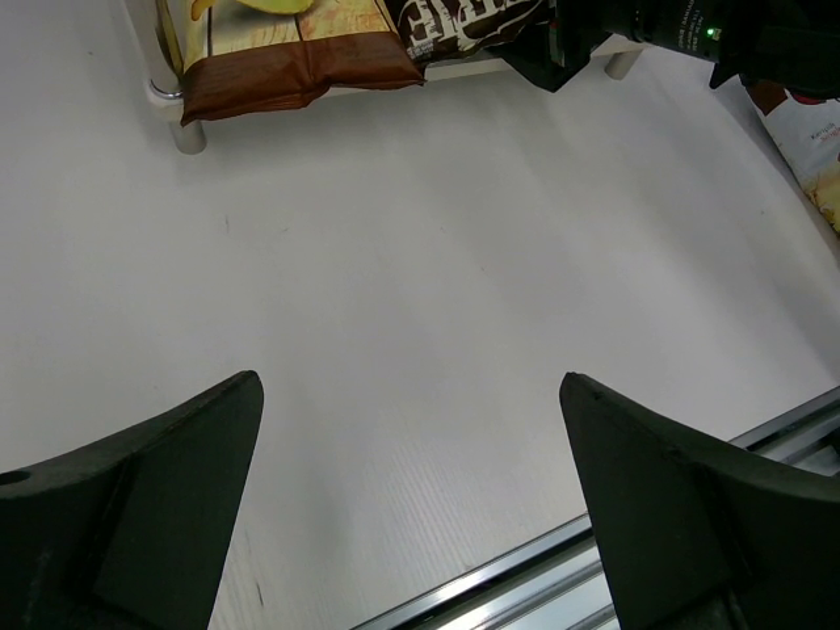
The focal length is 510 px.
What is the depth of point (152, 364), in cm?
36.6
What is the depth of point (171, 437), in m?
0.094
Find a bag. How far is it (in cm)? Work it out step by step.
Location: (255, 59)
Edge pixels: (185, 63), (395, 33)
Span in the image = sqrt((395 - 185)^2 + (63 - 33)^2) = 212 px
Real span ≈ 14.9 cm
Depth = focal length * real span / span in the image = 510 * 14.9 / 212 = 35.8 cm
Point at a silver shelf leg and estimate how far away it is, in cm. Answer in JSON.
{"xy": [620, 64], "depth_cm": 55.4}
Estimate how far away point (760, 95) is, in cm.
55.0
